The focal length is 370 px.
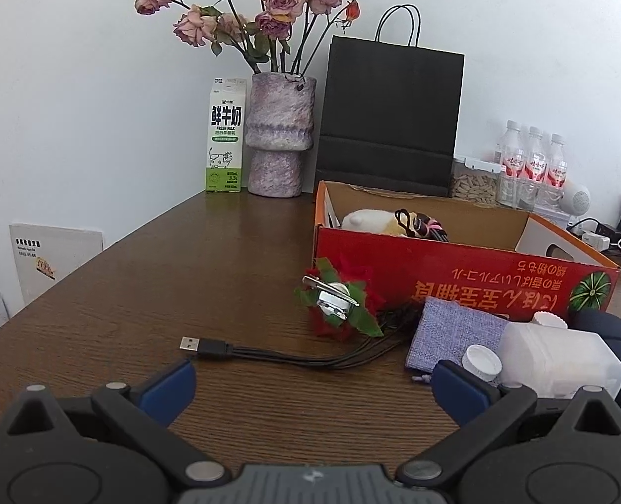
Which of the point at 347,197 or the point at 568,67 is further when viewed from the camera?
the point at 568,67

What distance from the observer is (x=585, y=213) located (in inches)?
27.70

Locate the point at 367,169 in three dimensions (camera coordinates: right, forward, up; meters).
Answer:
(0.107, 0.682, 0.155)

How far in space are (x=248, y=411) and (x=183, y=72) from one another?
2.617 feet

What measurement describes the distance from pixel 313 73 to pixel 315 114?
100 mm

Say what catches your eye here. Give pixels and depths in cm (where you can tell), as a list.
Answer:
- red flower clip [340, 304]: 26.2 cm
- white plastic jug [560, 362]: 19.0 cm
- black USB cable [267, 354]
- red cardboard box [466, 272]: 30.1 cm
- milk carton [225, 134]: 70.0 cm
- lilac cloth pouch [458, 331]: 26.7 cm

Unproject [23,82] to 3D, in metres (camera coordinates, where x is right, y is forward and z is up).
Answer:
(-0.862, 0.776, 0.525)

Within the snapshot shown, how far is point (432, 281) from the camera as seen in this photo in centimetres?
30.6

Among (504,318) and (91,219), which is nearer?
(504,318)

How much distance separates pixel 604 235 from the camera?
2.350ft

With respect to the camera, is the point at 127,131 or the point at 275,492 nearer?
the point at 275,492

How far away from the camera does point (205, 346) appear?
0.782 ft

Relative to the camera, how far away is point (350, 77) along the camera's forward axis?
634 millimetres

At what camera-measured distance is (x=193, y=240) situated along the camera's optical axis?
459 mm

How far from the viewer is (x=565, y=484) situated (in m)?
0.043

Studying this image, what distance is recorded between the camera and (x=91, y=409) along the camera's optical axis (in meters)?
0.080

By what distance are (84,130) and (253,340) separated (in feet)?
2.875

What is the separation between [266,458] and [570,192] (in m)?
0.854
